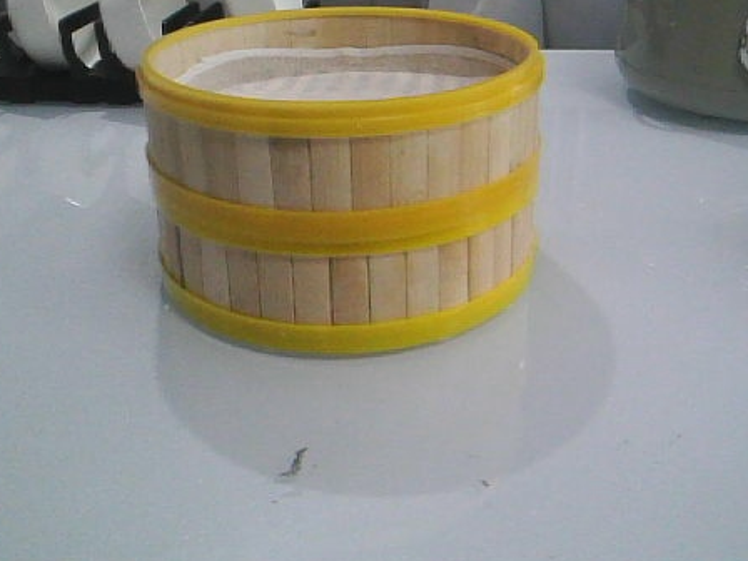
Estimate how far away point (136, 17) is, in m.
0.73
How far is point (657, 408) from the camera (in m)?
0.37
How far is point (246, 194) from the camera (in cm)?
37.4
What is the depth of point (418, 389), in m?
0.38
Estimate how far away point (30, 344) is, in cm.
41.8
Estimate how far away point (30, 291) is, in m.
0.47
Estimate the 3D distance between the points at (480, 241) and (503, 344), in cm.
5.5
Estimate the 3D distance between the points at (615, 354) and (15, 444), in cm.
27.6
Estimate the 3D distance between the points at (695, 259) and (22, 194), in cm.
46.2
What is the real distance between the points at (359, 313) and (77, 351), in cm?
14.5
